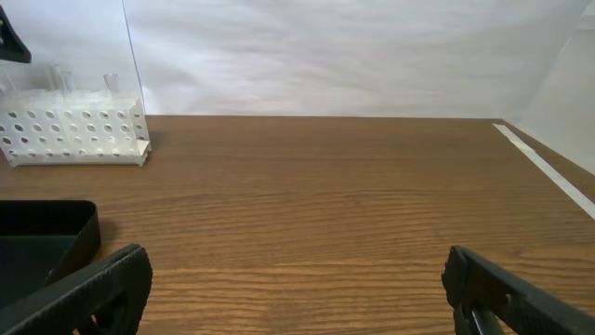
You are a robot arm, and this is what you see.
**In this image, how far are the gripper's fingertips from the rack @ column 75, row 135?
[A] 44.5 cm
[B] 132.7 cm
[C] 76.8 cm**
[A]

